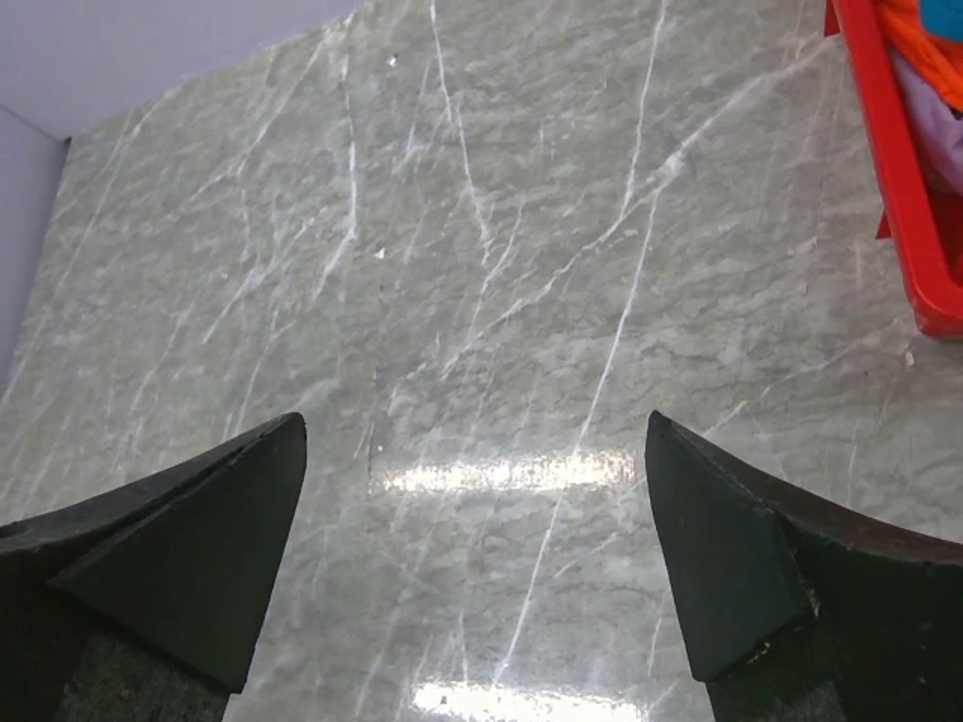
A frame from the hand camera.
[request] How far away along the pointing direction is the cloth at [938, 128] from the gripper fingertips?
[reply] 0.19 m
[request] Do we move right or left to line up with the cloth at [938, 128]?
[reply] Right
